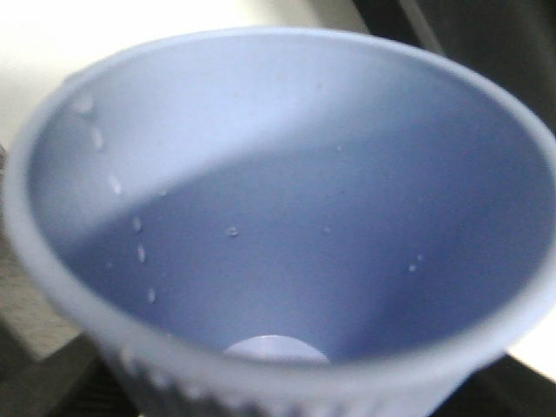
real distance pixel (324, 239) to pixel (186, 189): 42mm.
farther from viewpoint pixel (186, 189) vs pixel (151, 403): Pixel (186, 189).
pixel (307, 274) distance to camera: 130mm.
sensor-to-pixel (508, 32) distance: 245mm.
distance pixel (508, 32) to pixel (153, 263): 242mm.
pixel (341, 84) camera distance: 97mm.
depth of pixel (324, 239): 121mm.
